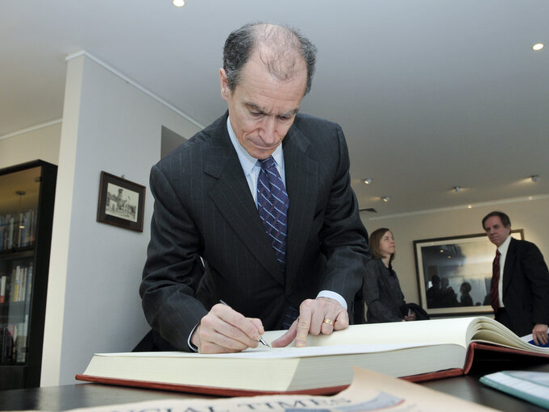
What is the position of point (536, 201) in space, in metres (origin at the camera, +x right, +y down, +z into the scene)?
(4.19, -0.06, 7.54)

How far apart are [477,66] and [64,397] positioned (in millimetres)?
3963

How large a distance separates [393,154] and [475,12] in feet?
8.59

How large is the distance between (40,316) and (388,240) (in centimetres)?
310

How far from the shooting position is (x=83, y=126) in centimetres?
324

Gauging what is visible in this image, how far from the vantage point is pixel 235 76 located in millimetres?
1078

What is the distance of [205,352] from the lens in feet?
2.55

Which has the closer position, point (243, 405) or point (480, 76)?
point (243, 405)

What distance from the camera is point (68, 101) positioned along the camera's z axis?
3.31 meters

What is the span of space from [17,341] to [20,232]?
2.38ft

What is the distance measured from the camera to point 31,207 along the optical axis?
324 cm

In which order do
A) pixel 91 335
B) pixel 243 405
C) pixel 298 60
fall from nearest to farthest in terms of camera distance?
pixel 243 405 → pixel 298 60 → pixel 91 335

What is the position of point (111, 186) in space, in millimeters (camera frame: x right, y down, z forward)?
(-1144, -136, 3381)

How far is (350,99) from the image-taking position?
4.26 meters

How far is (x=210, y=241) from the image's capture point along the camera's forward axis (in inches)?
43.2

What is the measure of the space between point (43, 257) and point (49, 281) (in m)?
0.21

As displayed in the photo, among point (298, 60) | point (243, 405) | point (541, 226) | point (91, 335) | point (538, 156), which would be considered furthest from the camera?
point (541, 226)

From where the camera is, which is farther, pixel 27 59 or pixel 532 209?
pixel 532 209

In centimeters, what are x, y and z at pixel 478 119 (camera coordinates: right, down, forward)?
(203, -86, 470)

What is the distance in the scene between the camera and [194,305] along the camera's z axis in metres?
0.91

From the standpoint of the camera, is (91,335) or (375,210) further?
(375,210)

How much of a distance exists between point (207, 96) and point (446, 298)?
18.5ft

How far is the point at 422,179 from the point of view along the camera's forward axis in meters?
6.54
